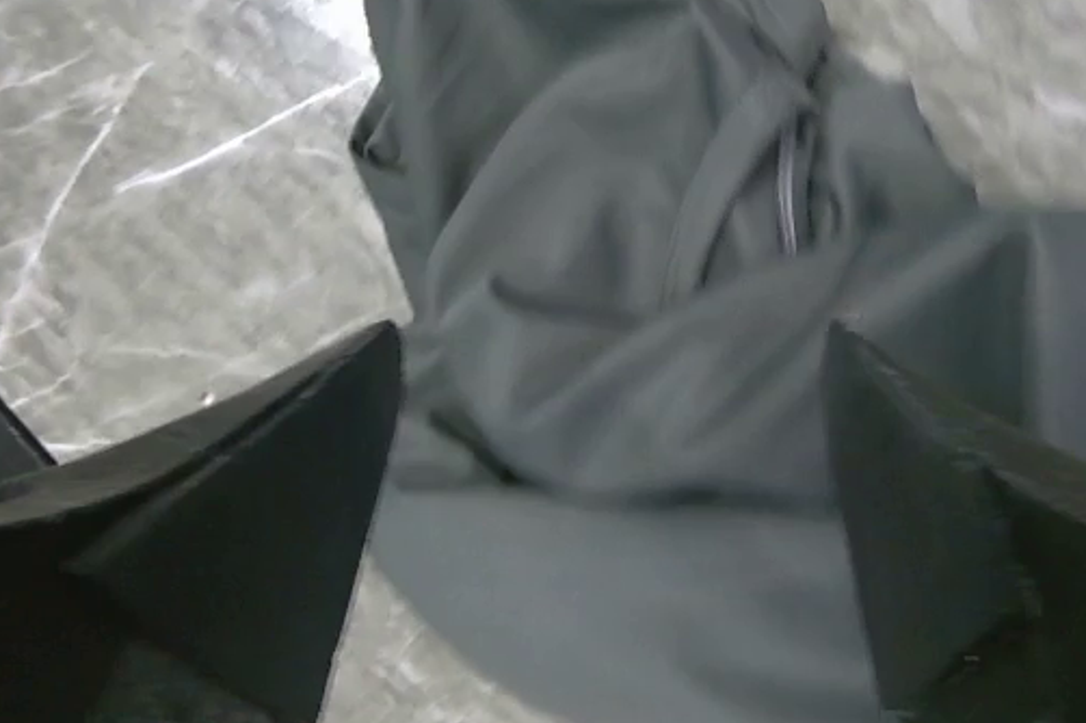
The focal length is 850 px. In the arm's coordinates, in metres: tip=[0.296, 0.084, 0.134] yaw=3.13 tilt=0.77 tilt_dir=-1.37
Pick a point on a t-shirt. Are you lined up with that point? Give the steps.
T-shirt: at (643, 247)
Spot straight below the gripper: (683, 268)
Error right in the image ~ -0.013 m
Error up in the image ~ 0.004 m
Image right, in the arm's axes = (cos(yaw), sin(yaw)) = (cos(3.13), sin(3.13)) = (-1.000, 0.012)
Image up, in the arm's axes = (-sin(yaw), cos(yaw)) = (-0.012, -1.000)
Move = error right * image right + error up * image up = -0.013 * (-1.000, 0.012) + 0.004 * (-0.012, -1.000) = (0.013, -0.004) m
Target = tip + move = (0.296, 0.084) + (0.013, -0.004) = (0.309, 0.080) m
Length of the move = sqrt(0.013**2 + (-0.004)**2) = 0.014 m
Lined up (within 0.02 m)? 0.014 < 0.02, so yes
